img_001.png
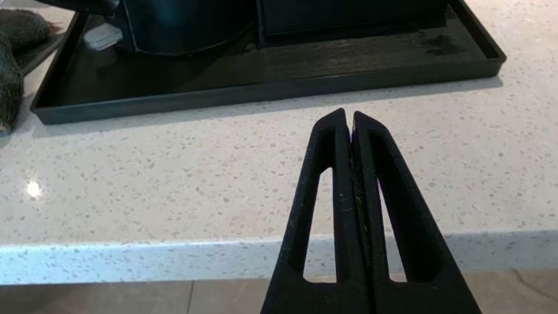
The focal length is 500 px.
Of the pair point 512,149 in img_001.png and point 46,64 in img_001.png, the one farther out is point 46,64 in img_001.png.
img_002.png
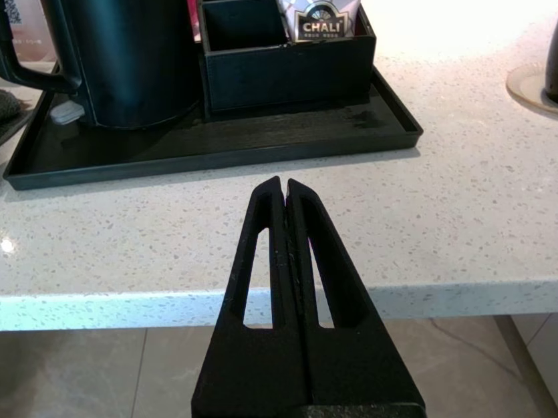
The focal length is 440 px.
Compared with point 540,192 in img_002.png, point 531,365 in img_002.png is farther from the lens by 74.6 centimetres.
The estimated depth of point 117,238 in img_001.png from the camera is 30.0 centimetres.
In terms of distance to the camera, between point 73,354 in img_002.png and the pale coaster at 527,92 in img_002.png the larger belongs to point 73,354 in img_002.png.
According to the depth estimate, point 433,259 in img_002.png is 30.3 centimetres from the camera.
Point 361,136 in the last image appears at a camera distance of 37.7 centimetres.
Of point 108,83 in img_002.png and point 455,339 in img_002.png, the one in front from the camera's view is point 108,83 in img_002.png.
